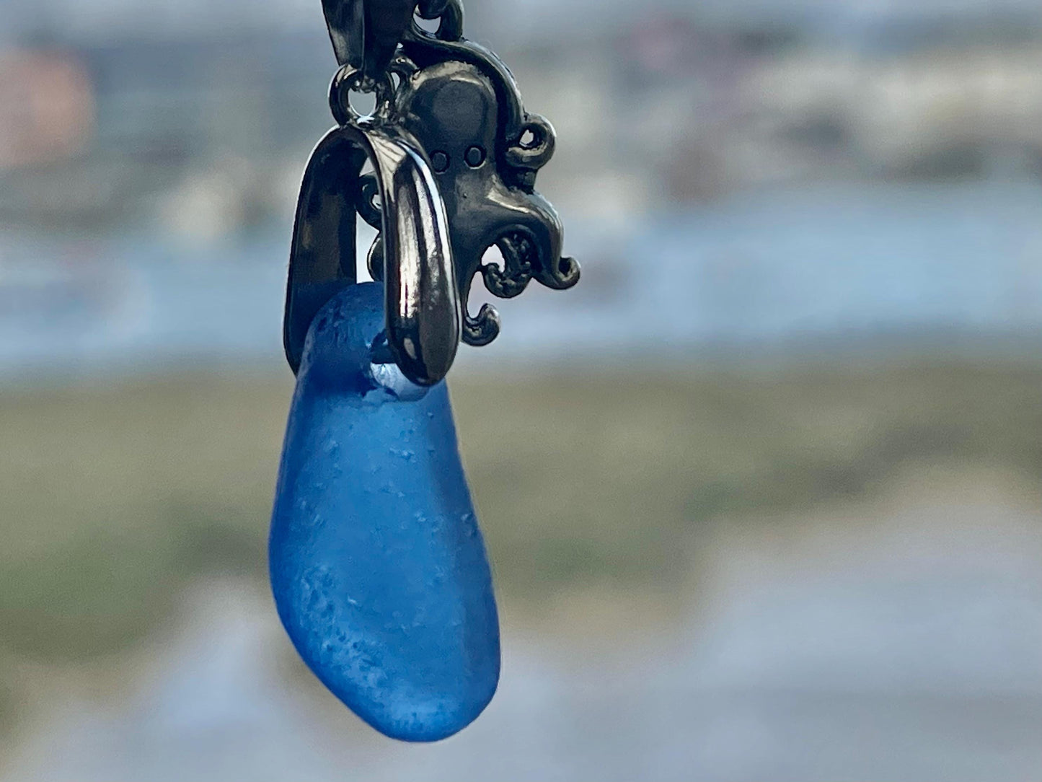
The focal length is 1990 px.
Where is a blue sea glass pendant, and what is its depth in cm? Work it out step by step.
Location: (379, 536)
Endpoints: (336, 299), (420, 739)
Size in pixels = sqrt((420 - 336)**2 + (739 - 299)**2) = 448 px
True size ~ 2.3 cm
Distance from the camera = focal length * true size / size in pixels = 1990 * 2.3 / 448 = 10.2 cm
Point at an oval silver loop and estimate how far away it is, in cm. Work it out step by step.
Location: (416, 261)
Endpoints: (395, 131), (433, 384)
Size in pixels = sqrt((433 - 395)**2 + (384 - 131)**2) = 256 px
True size ~ 1.2 cm
Distance from the camera = focal length * true size / size in pixels = 1990 * 1.2 / 256 = 9.3 cm
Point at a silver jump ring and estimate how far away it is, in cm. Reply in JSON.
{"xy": [360, 84], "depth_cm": 10.3}
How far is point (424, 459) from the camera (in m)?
0.104
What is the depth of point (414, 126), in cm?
10.4
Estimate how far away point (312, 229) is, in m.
0.105
